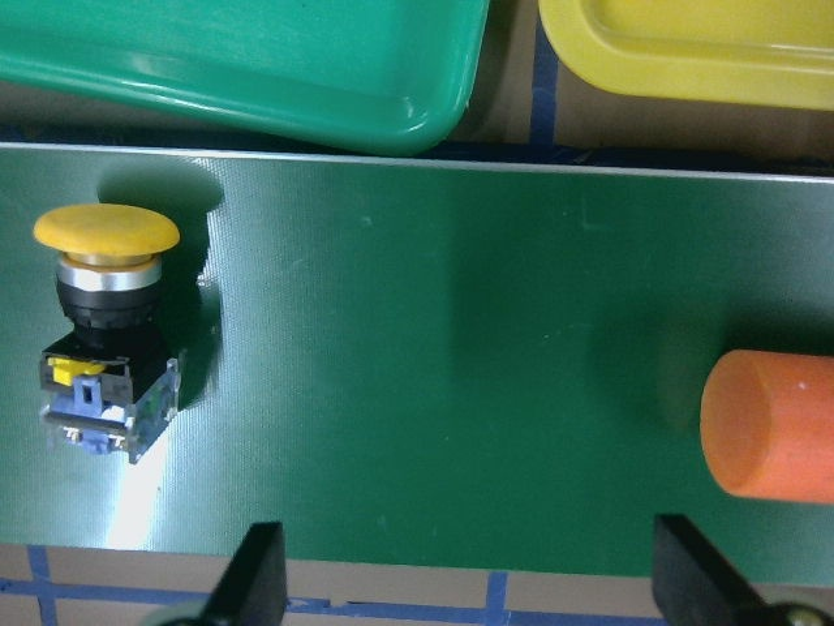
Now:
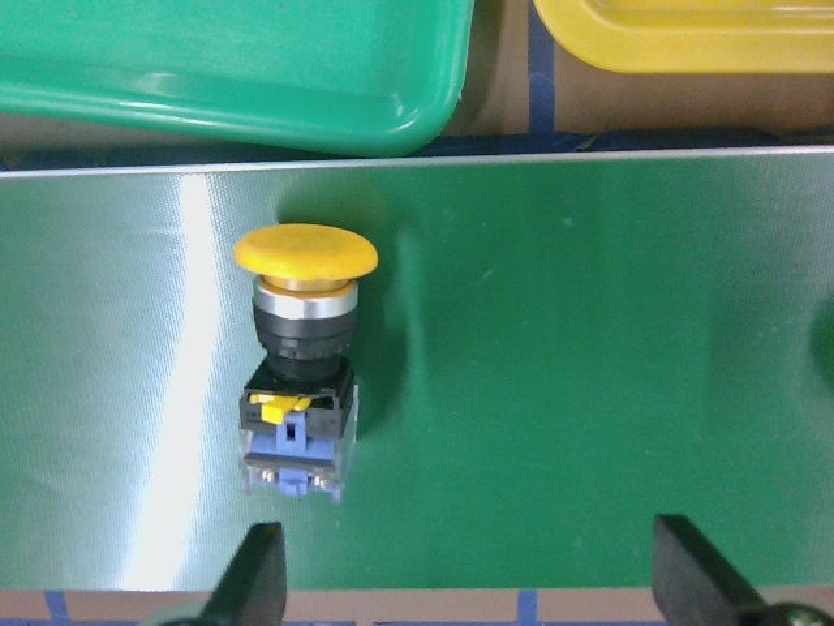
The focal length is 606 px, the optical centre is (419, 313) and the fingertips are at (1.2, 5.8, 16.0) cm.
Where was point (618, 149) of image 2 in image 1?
[611, 165]
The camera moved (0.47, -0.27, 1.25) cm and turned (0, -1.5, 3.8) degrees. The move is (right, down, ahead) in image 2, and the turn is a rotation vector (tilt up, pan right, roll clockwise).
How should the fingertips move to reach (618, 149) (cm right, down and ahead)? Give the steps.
Same point in image 1: (611, 165)
Lens distortion: small
Without the rotation = (611, 165) rotated by (0, 1.5, -3.8) degrees = (618, 151)
Parallax in y = 151 - 149 = 2 px, too small to triangulate
Depth by eye: about 23.9 cm
Right of the camera = (x - centre x) * depth / focal length = (618 - 419) * 23.9 / 606 = 7.8 cm
Down from the camera = (y - centre y) * depth / focal length = (149 - 313) * 23.9 / 606 = -6.5 cm
Offset = (right, down, depth) - fingertips = (7.8, -6.5, 23.9) - (1.2, 5.8, 16.0) = (6.6, -12.3, 7.9) cm
Is that point where the fingertips would close? no
